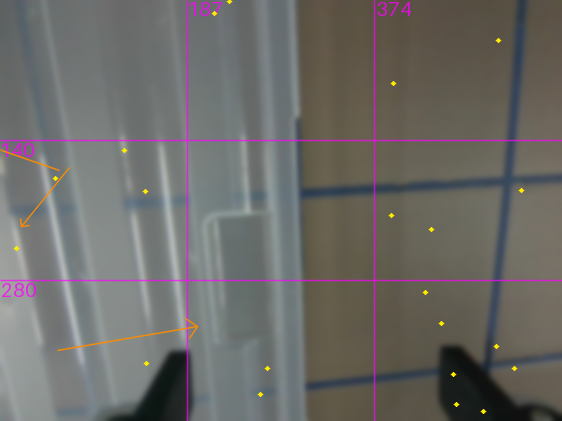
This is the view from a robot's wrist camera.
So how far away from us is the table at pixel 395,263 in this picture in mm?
463
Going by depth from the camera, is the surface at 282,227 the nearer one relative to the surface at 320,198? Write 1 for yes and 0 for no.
1
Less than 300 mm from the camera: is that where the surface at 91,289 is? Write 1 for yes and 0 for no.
0
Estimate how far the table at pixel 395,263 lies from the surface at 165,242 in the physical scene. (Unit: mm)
256
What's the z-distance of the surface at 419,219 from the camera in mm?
452
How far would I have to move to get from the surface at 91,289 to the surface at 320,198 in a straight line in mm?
262
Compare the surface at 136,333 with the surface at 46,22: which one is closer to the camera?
surface at 46,22
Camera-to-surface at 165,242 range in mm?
425
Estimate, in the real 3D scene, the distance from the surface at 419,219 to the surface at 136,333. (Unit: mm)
338
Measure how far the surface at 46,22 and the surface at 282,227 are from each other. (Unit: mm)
305
